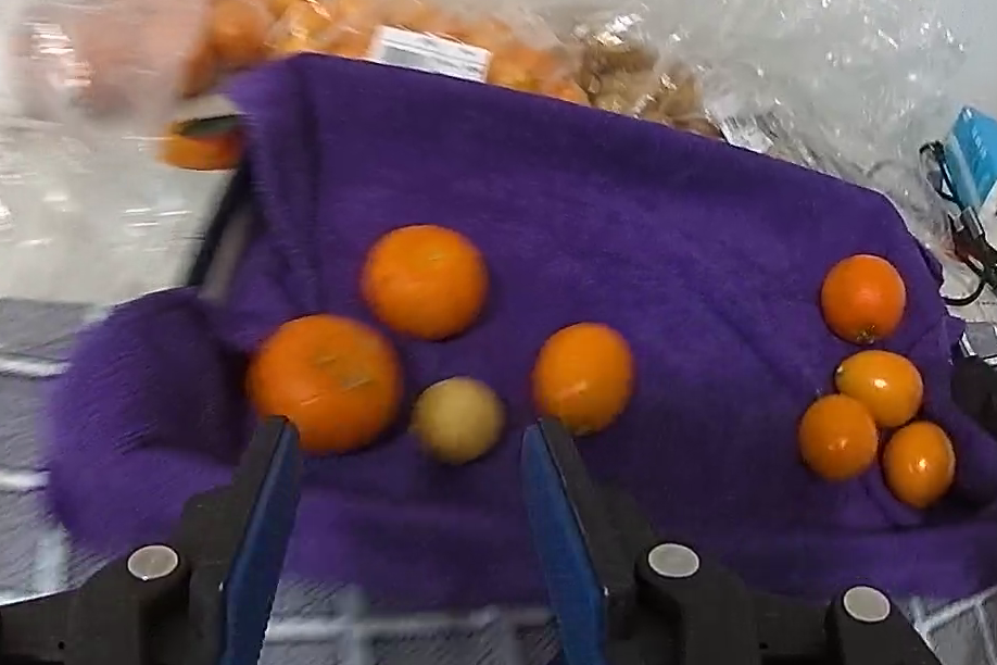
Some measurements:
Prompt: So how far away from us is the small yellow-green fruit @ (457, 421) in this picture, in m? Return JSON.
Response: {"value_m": 0.188}

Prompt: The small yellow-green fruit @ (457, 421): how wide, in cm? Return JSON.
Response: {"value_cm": 2.6}

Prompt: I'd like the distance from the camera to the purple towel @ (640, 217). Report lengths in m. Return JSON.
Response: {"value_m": 0.294}

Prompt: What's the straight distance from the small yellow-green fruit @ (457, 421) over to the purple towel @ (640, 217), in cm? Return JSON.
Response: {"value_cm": 15.5}

